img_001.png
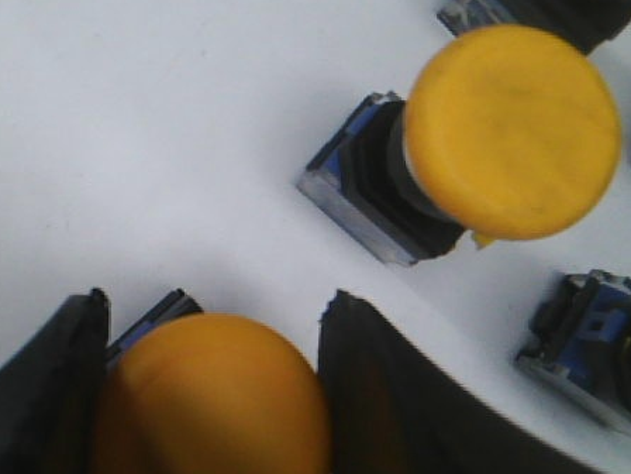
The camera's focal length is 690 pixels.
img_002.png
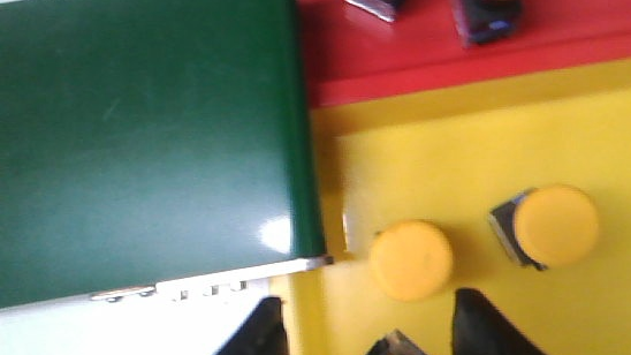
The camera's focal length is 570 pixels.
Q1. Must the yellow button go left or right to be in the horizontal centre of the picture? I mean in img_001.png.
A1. Left.

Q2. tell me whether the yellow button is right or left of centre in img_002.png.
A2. Right.

